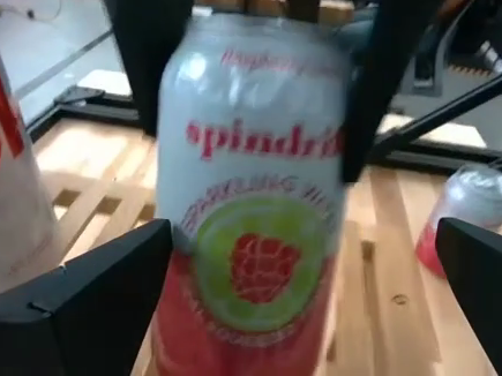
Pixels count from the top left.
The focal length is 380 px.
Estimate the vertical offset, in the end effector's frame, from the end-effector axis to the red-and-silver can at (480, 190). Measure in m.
Down: 0.085 m.
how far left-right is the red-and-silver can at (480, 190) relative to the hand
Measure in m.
Right: 0.189 m.
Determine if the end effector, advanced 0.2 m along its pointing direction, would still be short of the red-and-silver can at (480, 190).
Yes.
